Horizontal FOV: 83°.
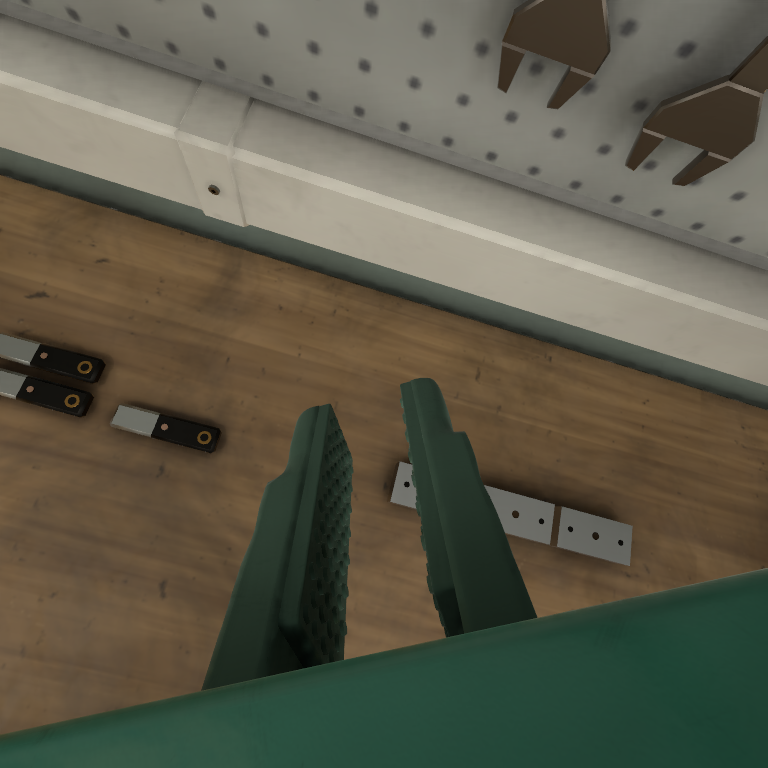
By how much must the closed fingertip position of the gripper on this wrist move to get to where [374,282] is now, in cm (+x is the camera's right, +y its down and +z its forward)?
(-0.8, -12.4, 36.0)

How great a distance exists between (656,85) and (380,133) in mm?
160

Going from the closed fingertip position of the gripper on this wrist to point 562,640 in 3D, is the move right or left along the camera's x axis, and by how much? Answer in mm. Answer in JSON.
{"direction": "right", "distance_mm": 20}

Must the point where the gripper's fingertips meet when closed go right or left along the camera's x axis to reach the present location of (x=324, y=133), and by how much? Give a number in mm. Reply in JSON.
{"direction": "left", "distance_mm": 37}

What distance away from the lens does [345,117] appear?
0.289m

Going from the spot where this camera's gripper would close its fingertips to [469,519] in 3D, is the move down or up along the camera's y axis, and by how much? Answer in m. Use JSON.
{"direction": "down", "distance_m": 0.018}

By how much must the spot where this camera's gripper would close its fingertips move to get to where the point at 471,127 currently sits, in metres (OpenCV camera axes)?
(0.058, -0.166, 0.125)

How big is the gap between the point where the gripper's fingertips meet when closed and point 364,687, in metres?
0.107

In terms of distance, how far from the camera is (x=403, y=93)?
0.855ft

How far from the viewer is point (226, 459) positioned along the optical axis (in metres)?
0.429

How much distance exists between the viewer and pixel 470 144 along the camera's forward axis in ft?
0.926

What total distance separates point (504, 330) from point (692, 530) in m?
0.307

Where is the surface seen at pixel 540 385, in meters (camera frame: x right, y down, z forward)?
(0.182, 0.002, 0.505)

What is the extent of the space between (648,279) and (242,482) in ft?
1.269

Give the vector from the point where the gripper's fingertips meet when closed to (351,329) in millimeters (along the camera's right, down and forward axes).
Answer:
(-33, -67, 341)

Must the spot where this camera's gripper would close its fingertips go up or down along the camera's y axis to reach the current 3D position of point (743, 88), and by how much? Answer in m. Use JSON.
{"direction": "up", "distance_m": 0.136}

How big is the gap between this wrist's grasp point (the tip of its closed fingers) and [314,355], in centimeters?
33.6

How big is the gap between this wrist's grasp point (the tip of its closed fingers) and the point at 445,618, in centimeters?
8.6

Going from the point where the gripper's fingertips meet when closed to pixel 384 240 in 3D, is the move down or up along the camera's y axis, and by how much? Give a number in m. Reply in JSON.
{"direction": "up", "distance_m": 0.114}

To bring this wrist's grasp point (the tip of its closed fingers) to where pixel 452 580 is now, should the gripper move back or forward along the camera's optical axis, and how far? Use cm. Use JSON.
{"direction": "back", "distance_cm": 8.1}
